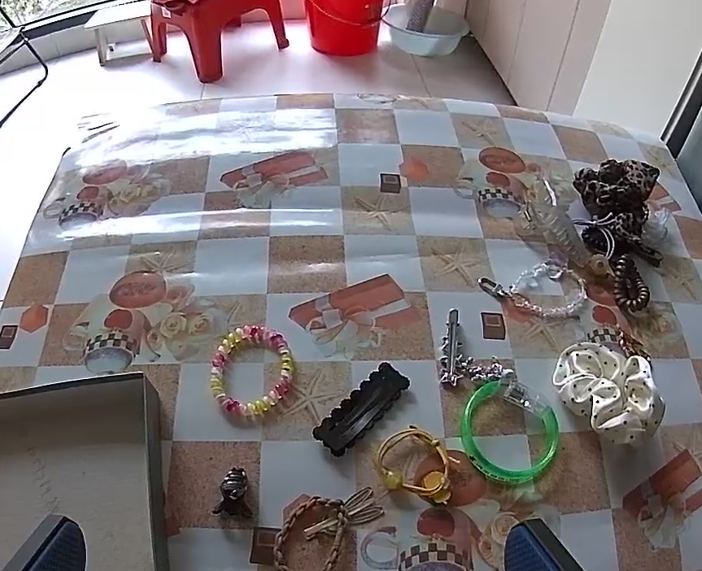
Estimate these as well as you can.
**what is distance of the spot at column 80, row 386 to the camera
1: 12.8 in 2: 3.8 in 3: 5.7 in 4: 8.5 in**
1

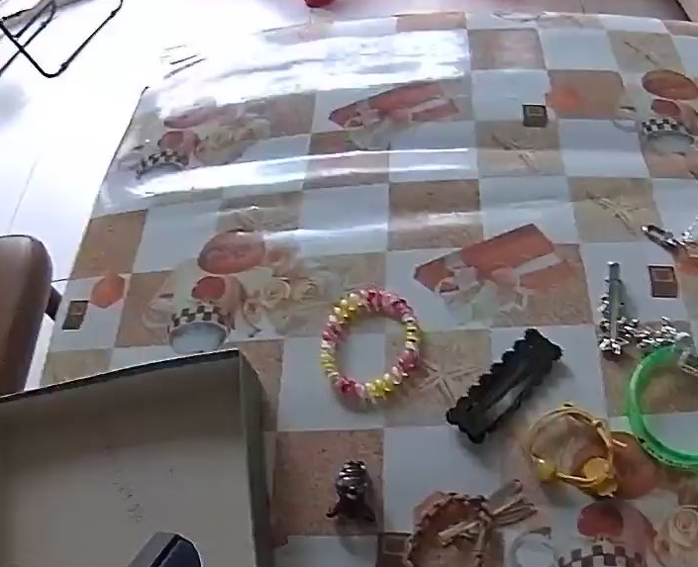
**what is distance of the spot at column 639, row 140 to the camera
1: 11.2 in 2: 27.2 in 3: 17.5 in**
3

